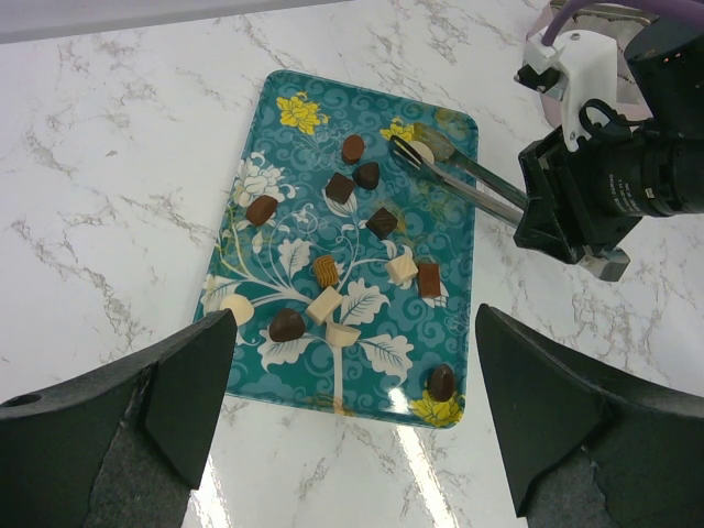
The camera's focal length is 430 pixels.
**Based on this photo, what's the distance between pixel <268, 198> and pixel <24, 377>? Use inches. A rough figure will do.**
11

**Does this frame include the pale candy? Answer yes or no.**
yes

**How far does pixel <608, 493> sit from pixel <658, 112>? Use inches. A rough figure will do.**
9

